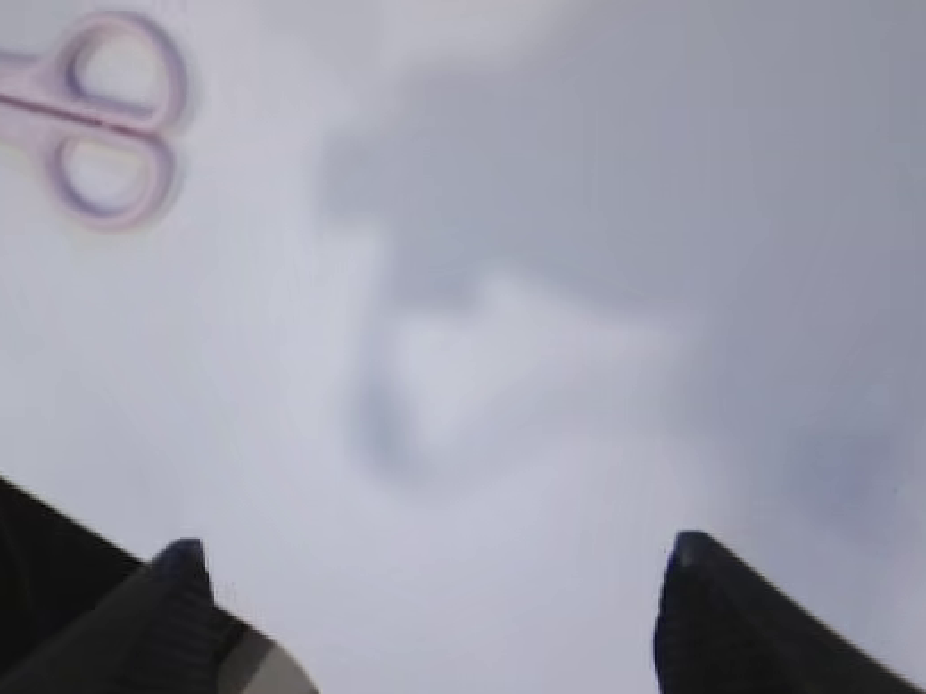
(1) Along the gripper's pointing direction, how far is the fingertip plane from the pink scissors located at (61, 97)?
(A) 0.143m
(B) 0.080m
Solution: A
(2) How far do the fingertips need to slide left or right to match up with the pink scissors located at (61, 97)?
(A) 0.094m right
(B) 0.094m left
Solution: B
(3) Identify whether the end effector should move up or down in the wrist image to point at the pink scissors located at (61, 97).
(A) down
(B) up
Solution: B
